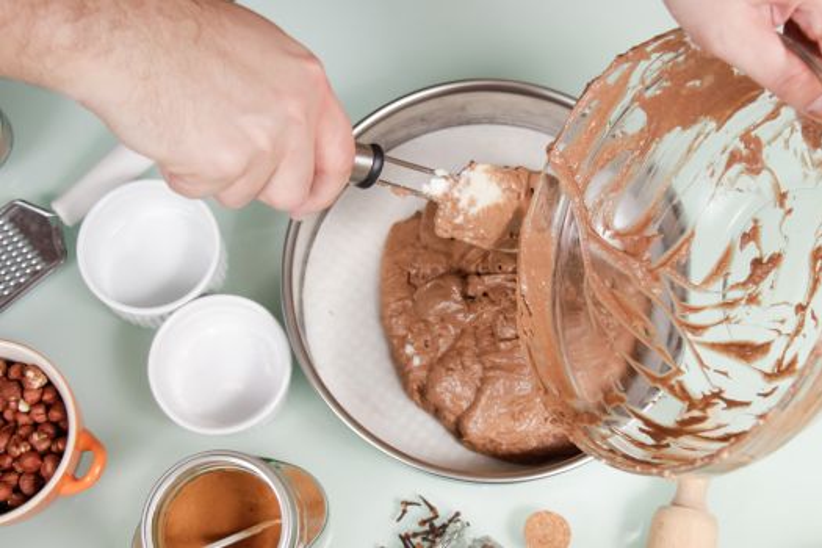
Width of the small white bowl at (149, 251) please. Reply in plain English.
A gripper closing on the small white bowl at (149, 251) needs an opening of about 8.3 cm.
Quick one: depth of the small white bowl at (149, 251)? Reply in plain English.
In this image, the depth of the small white bowl at (149, 251) is roughly 75.6 cm.
